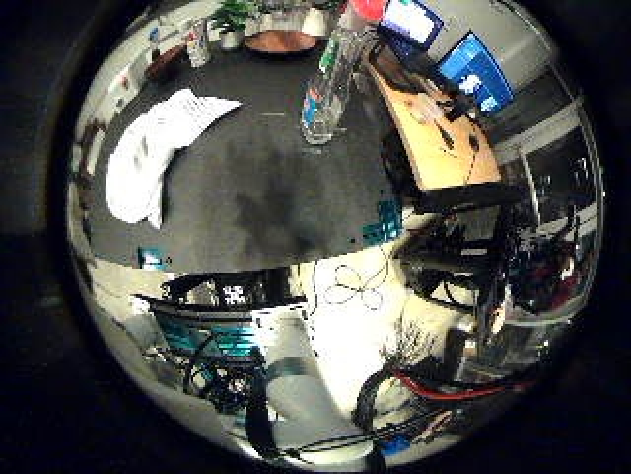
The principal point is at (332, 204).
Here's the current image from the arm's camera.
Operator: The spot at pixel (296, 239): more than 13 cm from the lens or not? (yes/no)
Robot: Yes.
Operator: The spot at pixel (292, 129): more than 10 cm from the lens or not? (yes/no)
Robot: Yes.
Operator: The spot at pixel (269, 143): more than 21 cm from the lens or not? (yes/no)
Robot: Yes.
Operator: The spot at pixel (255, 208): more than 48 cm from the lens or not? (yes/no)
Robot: No.
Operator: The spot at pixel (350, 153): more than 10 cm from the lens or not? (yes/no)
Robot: Yes.
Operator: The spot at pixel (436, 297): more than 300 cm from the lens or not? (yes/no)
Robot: No.
